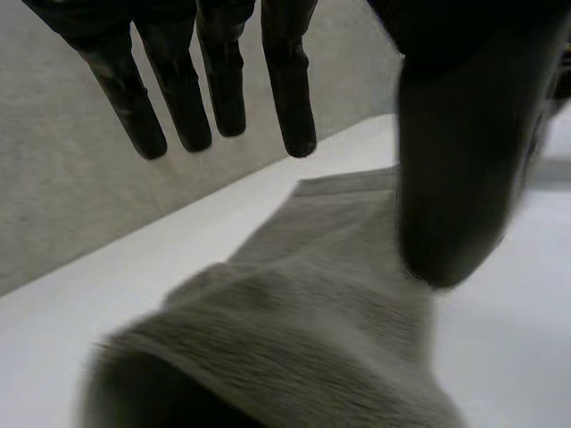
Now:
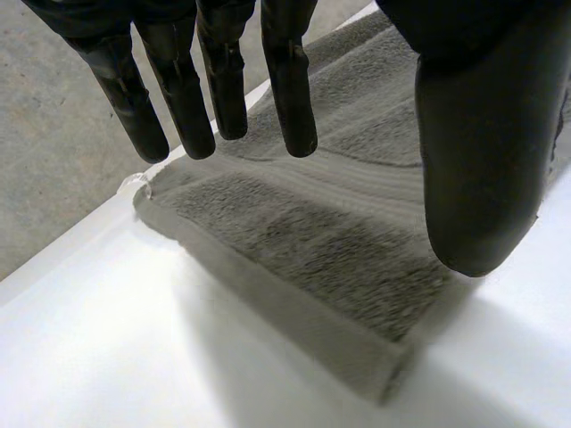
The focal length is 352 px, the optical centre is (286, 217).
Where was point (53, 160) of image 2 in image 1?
out of view
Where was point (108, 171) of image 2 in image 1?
[3, 271]
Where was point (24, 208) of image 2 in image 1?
out of view
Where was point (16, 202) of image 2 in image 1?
out of view
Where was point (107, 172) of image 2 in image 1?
[2, 272]
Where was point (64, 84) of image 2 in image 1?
out of view
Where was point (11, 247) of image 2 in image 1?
out of view
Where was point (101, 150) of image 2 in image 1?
[2, 250]
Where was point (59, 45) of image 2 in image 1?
out of view
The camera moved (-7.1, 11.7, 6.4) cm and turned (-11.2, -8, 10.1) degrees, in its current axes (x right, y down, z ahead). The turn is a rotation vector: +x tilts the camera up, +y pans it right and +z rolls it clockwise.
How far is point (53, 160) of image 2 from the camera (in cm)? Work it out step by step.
In image 1: out of view, so can't triangulate
Estimated depth ≈ 52.4 cm
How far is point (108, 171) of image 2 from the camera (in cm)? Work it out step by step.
In image 1: (3, 271)
Lens distortion: small
With the camera's turn undone = (3, 271) rotated by (11.2, 8, -10.1) degrees = (87, 240)
Parallax in y = 240 − 171 = 69 px
Pixels from centre = 240 − 217 = 23 px
Depth = (focal length × move down − pixels from centre × move ahead) ÷ parallax = (352 × 11.7 − 23 × 6.4) ÷ 69 = (4118.4 − 147.2) ÷ 69 = 3971.2 ÷ 69 = 57.6 cm
